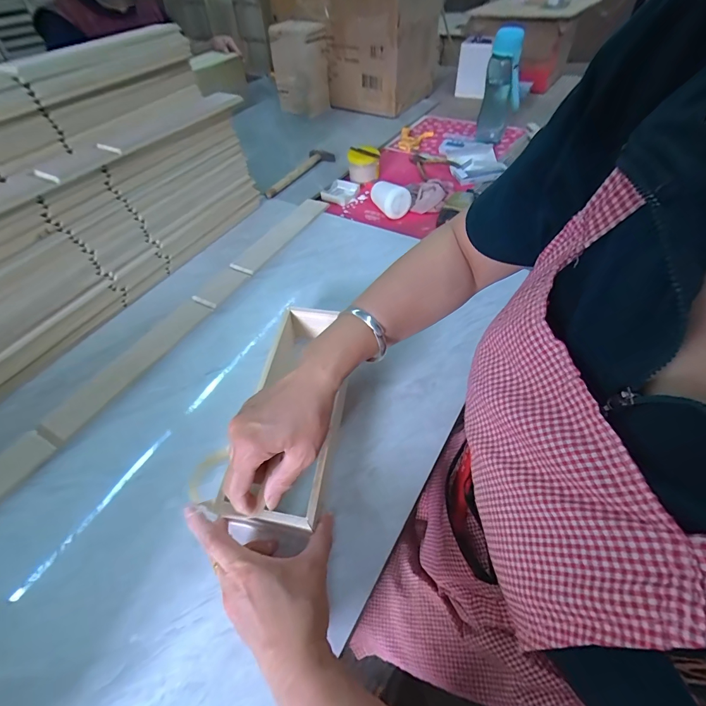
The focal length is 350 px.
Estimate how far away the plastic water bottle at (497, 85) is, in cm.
90.8
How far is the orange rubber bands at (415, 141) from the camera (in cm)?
103.4
